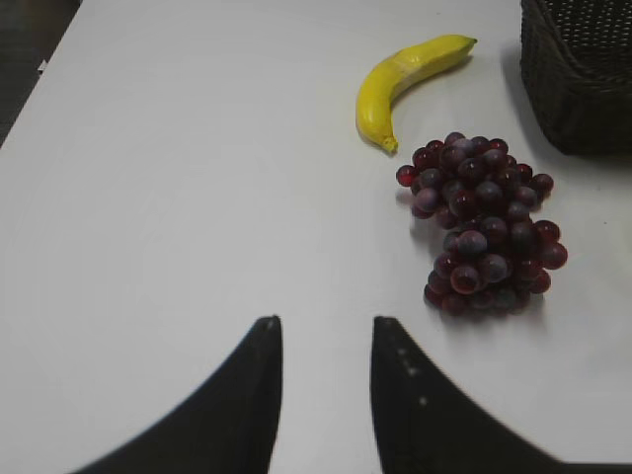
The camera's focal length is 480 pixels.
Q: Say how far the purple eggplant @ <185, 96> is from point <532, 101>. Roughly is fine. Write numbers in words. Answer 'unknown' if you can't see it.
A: unknown
Q: How far is it from point <153, 245> over to point <6, 362>? Roughly is fine. Write numbers in words.
A: Thirteen centimetres.
Q: please estimate depth for the banana
Roughly is fine. Write numbers in words. Answer 'unknown' if you can't see it.
A: Forty-seven centimetres.
